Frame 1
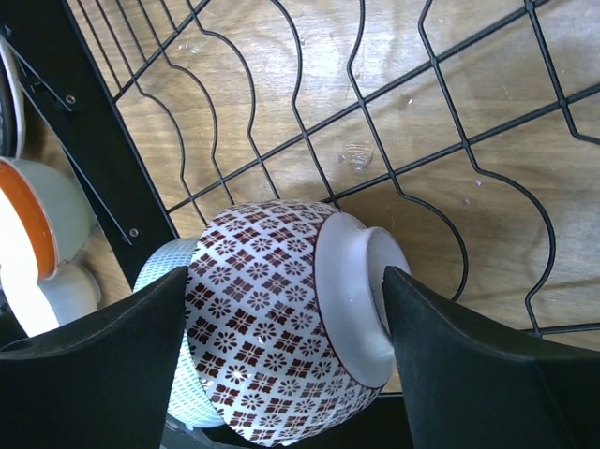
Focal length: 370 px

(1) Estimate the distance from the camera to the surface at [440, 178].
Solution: The surface at [440, 178] sits about 18.7 centimeters away.
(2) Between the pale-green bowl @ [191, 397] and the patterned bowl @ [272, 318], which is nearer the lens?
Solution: Looks like the patterned bowl.
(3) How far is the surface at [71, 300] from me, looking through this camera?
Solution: Approximately 38.4 centimeters.
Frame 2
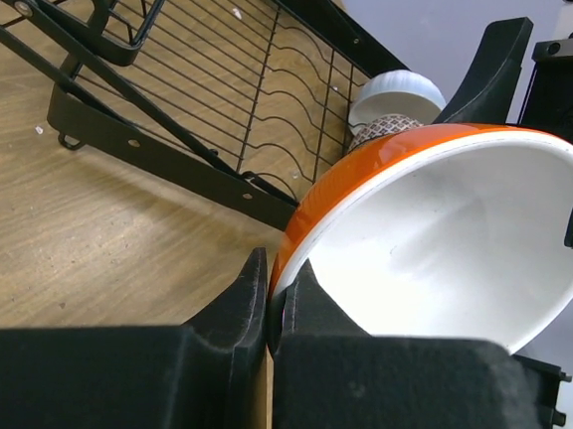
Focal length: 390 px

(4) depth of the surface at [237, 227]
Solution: 37.8 centimeters, roughly.
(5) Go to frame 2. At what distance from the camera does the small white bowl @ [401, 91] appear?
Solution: 42.3 centimeters, roughly.
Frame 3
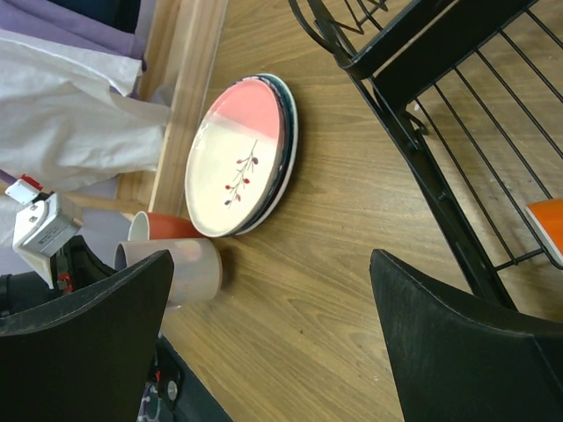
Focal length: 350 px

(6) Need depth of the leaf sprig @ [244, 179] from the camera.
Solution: Close to 41.8 centimeters.
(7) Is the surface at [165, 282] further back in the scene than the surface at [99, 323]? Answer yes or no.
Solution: yes
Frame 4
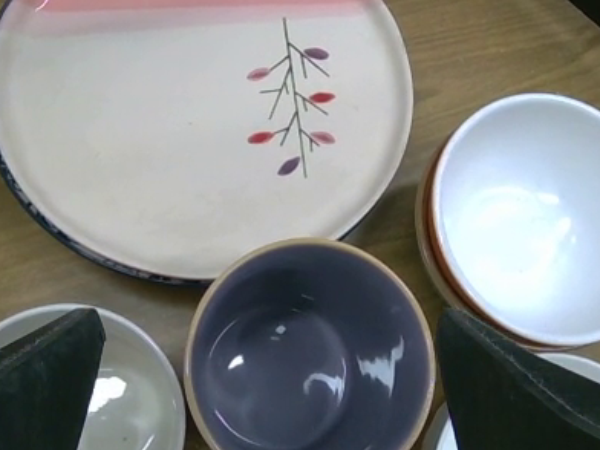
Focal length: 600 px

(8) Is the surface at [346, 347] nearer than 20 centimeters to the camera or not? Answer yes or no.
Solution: no
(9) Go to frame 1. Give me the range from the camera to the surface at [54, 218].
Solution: The depth is 30.8 centimeters.
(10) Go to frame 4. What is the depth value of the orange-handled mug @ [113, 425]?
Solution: I'd say 28.2 centimeters.
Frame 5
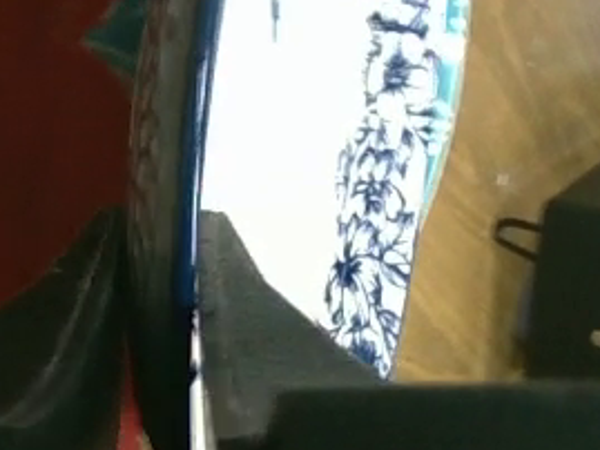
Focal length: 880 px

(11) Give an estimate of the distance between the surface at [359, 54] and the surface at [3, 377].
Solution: It comes to 17.0 centimeters.
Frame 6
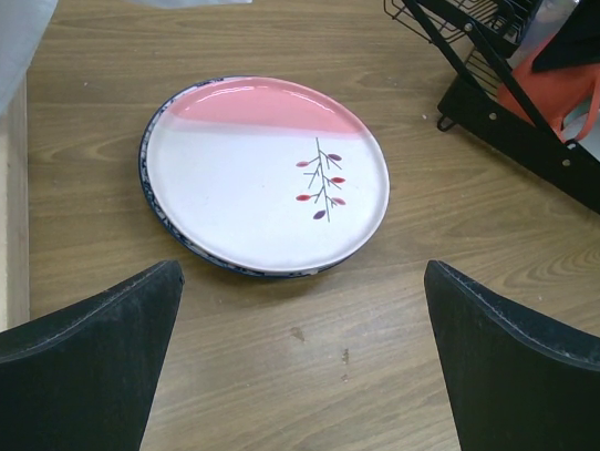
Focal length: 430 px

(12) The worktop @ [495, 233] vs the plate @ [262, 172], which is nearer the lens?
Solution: That would be the plate.
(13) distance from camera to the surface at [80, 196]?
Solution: That's 36.8 centimeters.
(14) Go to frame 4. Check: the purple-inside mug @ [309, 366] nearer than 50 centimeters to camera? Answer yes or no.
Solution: yes
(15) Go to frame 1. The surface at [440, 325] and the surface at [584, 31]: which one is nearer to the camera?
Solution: The surface at [440, 325], I think.
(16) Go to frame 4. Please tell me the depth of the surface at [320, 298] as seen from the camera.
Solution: Approximately 27.3 centimeters.
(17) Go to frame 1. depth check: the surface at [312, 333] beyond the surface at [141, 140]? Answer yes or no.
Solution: no
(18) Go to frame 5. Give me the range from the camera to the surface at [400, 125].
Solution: I'd estimate 26.6 centimeters.
